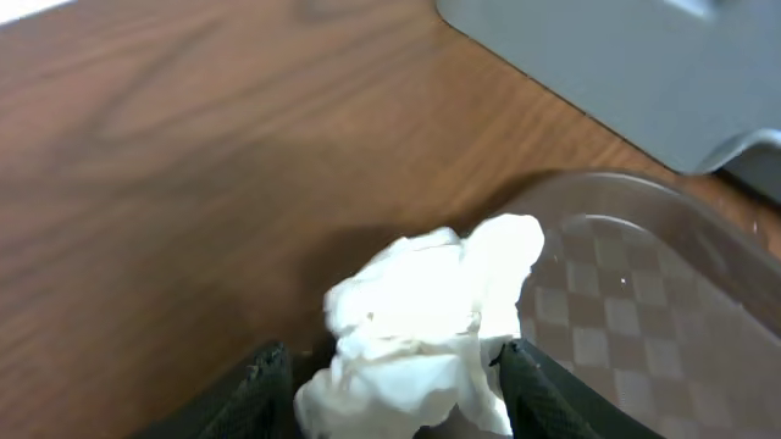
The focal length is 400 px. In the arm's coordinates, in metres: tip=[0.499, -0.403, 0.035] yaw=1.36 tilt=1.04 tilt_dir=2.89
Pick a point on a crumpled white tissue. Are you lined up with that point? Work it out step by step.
Crumpled white tissue: at (420, 318)
Where the gripper would land if lowered straight down: (389, 360)
Gap right in the image ~ 0.007 m
Gap up in the image ~ 0.009 m
Image right, in the arm's axes = (cos(yaw), sin(yaw)) = (cos(1.36), sin(1.36)) = (0.209, 0.978)
Image up, in the arm's axes = (-sin(yaw), cos(yaw)) = (-0.978, 0.209)
Move = gap right * image right + gap up * image up = 0.007 * (0.209, 0.978) + 0.009 * (-0.978, 0.209) = (-0.007, 0.009) m
New position = tip + move = (0.499, -0.403) + (-0.007, 0.009) = (0.492, -0.394) m
Distance to move = sqrt((-0.007)**2 + 0.009**2) = 0.011 m
Lined up (within 0.02 m)? 0.011 < 0.02, so yes
